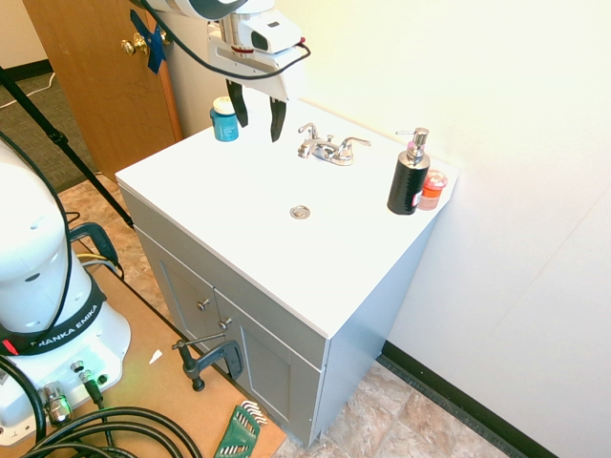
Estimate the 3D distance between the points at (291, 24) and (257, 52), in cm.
6.6
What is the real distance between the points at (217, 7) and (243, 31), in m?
0.086
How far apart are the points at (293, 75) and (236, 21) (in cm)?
11.0
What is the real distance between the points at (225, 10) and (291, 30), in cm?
10.9
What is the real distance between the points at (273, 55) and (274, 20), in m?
0.054
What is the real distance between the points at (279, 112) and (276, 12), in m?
0.148
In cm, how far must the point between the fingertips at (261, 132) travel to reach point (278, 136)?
5.0
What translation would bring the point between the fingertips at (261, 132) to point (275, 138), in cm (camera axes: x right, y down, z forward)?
3.0, 2.1, -3.5
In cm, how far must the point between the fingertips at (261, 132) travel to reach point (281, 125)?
6.2
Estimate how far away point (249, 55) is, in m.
0.604
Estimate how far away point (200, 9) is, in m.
0.465
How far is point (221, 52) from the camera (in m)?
0.647
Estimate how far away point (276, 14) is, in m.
0.567
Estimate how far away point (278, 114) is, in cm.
65.1
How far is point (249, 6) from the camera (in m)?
0.534
